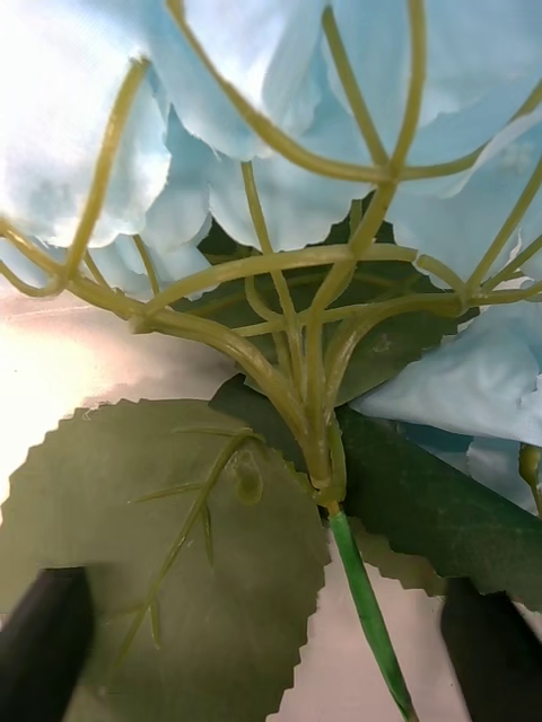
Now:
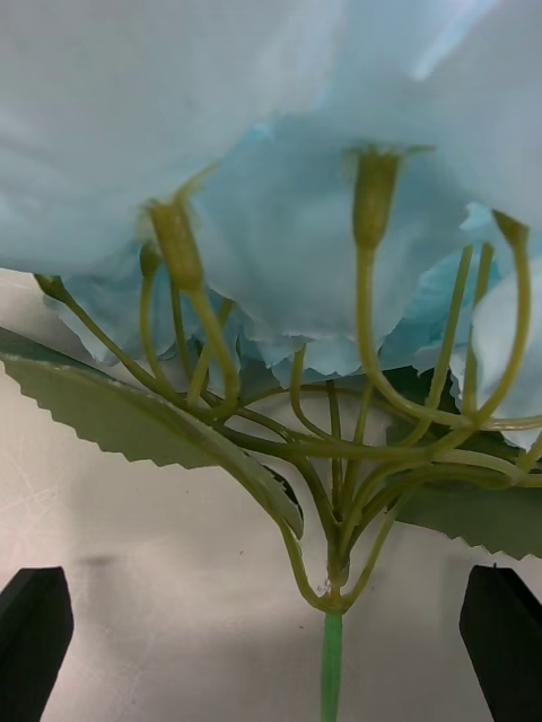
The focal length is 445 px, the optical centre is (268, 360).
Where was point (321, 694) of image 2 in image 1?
out of view
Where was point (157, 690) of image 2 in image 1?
out of view
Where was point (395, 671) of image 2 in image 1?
out of view
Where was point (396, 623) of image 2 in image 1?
out of view
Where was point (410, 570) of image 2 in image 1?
out of view
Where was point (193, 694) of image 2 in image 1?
out of view
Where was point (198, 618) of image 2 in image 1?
out of view
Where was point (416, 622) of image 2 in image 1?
out of view
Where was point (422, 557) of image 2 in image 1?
out of view
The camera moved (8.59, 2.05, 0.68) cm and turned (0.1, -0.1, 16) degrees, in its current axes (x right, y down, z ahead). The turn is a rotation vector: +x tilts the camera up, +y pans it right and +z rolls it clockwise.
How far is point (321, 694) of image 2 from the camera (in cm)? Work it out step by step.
Match in image 1: out of view, so can't triangulate
Estimated depth ≈ 12.3 cm
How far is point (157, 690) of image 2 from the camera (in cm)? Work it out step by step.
Match in image 1: out of view, so can't triangulate
Estimated depth ≈ 12.0 cm
